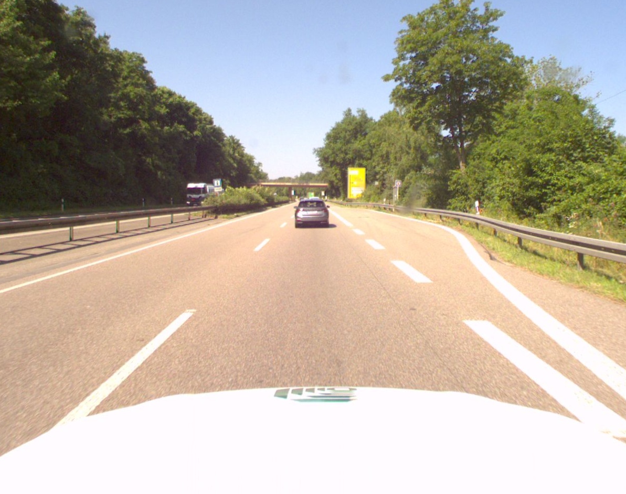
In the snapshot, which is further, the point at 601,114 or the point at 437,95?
the point at 437,95

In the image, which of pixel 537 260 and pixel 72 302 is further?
pixel 537 260

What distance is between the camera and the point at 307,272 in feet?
34.1

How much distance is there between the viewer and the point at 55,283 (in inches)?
372

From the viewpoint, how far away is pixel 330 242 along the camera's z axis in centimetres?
1741

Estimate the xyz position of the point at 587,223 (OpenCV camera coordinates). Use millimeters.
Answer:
(6739, -619, 12616)

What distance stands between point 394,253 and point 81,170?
4673cm

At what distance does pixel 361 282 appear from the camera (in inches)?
361

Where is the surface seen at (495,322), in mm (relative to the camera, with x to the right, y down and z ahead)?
(2168, 876, 6229)

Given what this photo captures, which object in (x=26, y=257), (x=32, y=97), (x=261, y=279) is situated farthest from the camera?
(x=32, y=97)

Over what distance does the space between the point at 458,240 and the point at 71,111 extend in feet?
149

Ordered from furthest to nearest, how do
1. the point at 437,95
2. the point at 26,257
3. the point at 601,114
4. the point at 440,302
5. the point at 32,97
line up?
the point at 32,97 → the point at 437,95 → the point at 601,114 → the point at 26,257 → the point at 440,302

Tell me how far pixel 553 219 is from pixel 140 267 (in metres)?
10.7

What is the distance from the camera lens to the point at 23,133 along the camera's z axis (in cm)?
4321

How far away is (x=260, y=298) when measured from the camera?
25.9 ft

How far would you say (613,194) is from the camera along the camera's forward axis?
12.2 m

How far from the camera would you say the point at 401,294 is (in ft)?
26.1

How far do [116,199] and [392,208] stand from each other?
105ft

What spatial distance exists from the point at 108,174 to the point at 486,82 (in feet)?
139

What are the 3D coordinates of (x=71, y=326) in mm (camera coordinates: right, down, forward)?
(-2963, 936, 6309)

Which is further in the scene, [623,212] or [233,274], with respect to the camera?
[623,212]

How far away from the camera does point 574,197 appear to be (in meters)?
13.4

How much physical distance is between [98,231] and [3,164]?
24.0m
